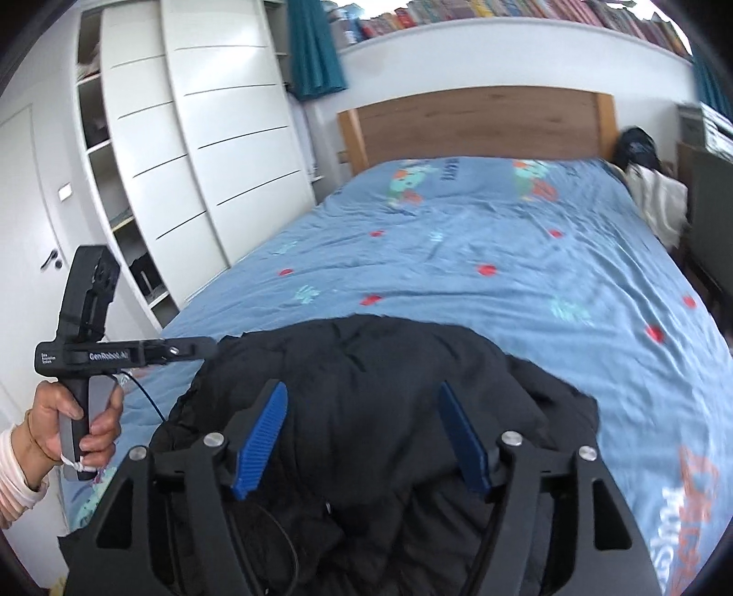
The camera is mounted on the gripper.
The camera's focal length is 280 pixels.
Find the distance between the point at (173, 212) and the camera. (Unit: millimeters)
about 958 mm
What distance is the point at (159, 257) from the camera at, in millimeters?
about 940 mm
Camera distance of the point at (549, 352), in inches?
about 13.3 in
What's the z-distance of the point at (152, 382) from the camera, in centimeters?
about 49.9 cm
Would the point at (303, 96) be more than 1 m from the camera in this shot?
yes
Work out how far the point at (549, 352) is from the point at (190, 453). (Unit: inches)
about 16.7 in
